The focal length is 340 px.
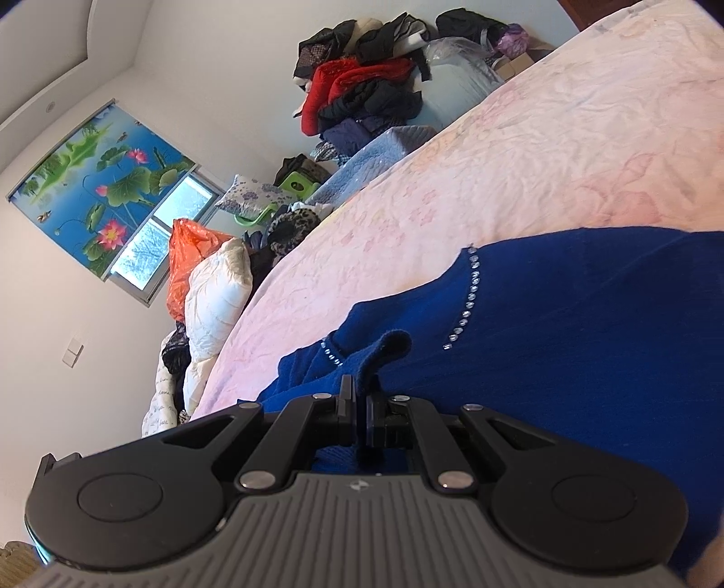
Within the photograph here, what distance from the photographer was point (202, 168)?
7.968 feet

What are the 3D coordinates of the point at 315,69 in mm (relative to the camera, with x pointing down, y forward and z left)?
(-1226, 1456, 232)

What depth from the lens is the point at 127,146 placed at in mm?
2010

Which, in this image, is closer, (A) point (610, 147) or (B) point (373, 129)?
(A) point (610, 147)

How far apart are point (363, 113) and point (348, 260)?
1.263 m

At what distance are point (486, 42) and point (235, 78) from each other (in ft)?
6.301

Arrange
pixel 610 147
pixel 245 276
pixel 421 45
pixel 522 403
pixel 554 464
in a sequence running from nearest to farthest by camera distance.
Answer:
pixel 554 464
pixel 522 403
pixel 610 147
pixel 245 276
pixel 421 45

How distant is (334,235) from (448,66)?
1.301 meters

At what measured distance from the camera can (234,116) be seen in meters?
2.412

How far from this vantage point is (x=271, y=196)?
229.7 cm

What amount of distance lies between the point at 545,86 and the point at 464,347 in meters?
0.350

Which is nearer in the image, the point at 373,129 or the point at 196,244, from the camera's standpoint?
the point at 196,244

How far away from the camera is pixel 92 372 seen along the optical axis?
5.311ft

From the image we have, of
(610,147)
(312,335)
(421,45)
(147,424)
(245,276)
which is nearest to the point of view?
(610,147)

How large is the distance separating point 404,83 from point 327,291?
145.4 cm

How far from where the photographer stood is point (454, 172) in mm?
377

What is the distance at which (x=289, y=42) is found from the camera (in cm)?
179.2

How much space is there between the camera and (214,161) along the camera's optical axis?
8.206 feet

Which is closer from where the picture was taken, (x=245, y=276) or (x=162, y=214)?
(x=245, y=276)

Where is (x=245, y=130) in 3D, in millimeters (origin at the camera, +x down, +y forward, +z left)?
(-1487, 2526, 993)

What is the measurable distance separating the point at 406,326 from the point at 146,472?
0.787 ft

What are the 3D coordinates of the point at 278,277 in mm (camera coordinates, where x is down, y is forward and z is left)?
(-57, 752, 186)

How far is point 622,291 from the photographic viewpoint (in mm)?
128
